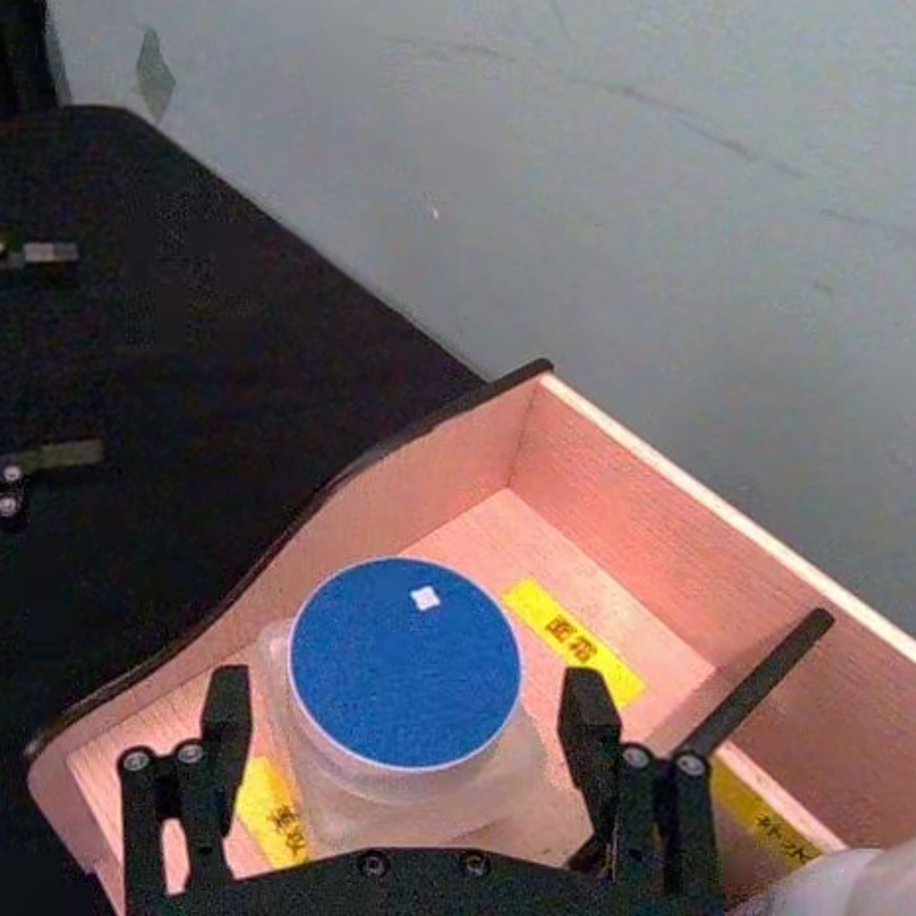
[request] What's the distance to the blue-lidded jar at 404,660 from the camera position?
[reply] about 165 millimeters
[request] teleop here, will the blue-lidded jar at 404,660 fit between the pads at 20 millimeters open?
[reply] nope
